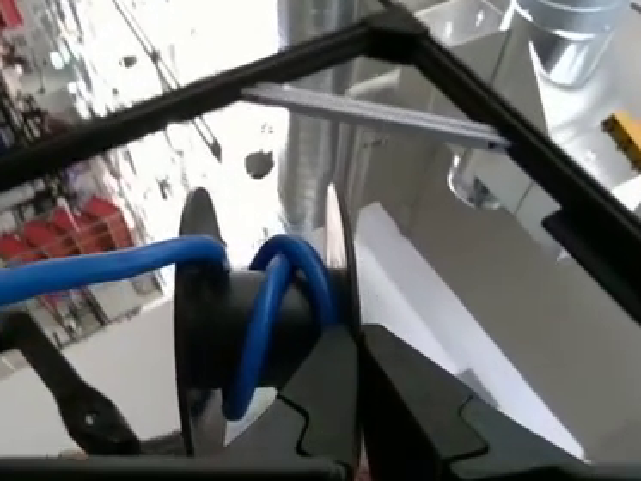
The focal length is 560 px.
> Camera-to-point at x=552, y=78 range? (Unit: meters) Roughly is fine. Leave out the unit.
1.7
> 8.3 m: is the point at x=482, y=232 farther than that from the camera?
No.
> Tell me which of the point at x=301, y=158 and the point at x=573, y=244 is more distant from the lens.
point at x=301, y=158
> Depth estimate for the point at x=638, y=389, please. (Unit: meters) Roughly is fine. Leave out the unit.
2.8
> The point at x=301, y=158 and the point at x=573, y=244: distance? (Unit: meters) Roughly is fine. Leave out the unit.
3.5
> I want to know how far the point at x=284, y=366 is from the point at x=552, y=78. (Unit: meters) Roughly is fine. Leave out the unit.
1.8
